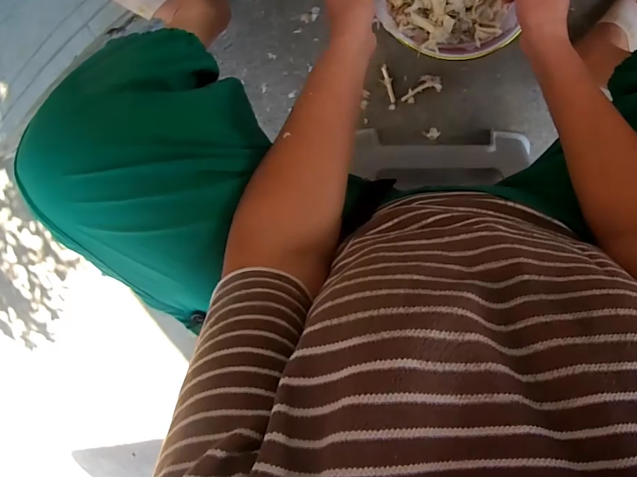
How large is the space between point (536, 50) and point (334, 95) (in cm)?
20.0

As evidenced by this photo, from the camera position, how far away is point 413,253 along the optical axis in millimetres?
273

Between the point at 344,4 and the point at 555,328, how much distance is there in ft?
1.238

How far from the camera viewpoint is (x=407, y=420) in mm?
181

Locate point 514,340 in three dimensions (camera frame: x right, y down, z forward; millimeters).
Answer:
(101, 55, 206)

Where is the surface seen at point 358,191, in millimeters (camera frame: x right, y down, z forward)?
(42, -50, 461)

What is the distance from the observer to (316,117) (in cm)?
36.7

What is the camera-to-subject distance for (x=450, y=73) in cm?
70.9

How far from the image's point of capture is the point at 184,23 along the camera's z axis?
553mm

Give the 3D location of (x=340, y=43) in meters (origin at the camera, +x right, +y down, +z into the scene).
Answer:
(0.013, -0.186, 0.387)

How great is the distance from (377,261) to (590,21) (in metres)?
0.662

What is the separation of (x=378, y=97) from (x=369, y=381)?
0.630m

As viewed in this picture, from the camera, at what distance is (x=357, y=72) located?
39.3cm

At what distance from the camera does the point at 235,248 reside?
1.117 ft

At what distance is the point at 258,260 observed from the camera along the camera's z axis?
332 mm

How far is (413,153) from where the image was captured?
27.22 inches
